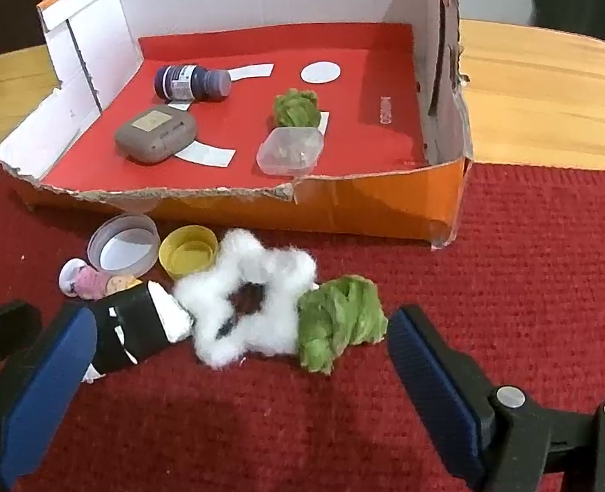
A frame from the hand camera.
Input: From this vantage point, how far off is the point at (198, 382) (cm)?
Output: It's roughly 17.0 cm from the lens.
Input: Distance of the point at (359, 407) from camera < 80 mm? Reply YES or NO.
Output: NO
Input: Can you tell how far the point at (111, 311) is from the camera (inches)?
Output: Its depth is about 6.2 in.
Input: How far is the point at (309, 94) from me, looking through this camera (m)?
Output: 0.256 m from the camera.
